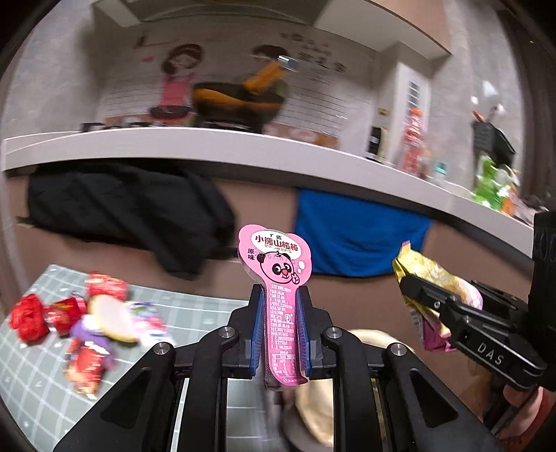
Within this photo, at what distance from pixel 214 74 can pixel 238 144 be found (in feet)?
2.33

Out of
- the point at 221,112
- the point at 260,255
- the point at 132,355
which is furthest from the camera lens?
the point at 221,112

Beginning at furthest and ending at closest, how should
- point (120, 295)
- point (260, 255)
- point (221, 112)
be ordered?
point (221, 112)
point (120, 295)
point (260, 255)

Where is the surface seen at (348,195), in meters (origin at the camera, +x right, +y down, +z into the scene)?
(0.136, -0.076, 0.396)

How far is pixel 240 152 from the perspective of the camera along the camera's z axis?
0.32 meters

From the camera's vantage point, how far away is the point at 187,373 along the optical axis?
63mm

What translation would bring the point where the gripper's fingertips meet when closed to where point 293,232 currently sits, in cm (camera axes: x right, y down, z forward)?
(2.8, -4.1, 26.9)

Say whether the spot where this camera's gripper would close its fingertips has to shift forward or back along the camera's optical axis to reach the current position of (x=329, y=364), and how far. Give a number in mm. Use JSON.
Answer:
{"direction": "back", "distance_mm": 65}

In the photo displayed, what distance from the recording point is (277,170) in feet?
1.17

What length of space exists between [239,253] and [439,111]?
102.3 centimetres

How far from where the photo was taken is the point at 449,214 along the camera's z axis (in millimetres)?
426

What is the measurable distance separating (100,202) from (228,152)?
0.27m

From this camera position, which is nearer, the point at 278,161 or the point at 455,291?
the point at 455,291

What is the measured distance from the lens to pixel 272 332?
0.10 meters

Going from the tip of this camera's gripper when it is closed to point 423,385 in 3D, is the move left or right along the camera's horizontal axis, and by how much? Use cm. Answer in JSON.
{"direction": "right", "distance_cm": 4.9}

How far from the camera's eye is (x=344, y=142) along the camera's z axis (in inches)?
35.12

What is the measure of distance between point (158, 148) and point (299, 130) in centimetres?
70.3

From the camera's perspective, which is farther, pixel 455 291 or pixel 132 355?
pixel 132 355

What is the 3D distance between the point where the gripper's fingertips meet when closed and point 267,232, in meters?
0.04

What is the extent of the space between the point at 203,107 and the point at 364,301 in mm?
672

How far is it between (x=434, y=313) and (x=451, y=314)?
31 millimetres

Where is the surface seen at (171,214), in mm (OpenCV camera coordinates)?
(-182, -35, 328)

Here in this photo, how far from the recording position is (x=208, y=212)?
344 millimetres

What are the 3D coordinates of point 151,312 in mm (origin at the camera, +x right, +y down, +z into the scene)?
(-224, 136, 309)

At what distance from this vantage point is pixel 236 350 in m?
0.07

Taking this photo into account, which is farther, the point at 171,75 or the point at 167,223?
the point at 171,75

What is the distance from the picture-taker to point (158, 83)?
2.192ft
